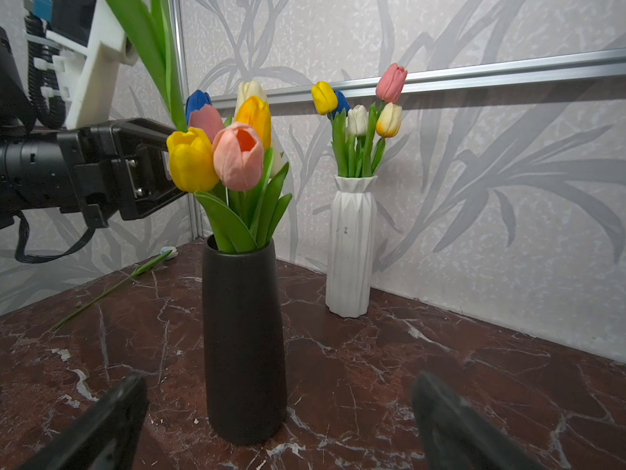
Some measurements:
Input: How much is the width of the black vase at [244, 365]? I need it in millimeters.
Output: 82
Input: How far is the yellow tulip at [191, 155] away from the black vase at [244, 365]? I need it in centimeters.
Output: 19.5
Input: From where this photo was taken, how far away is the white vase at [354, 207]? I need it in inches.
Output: 17.6
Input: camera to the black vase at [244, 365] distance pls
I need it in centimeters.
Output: 27.2
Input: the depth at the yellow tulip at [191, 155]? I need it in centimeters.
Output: 19.5
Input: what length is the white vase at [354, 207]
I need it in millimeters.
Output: 238
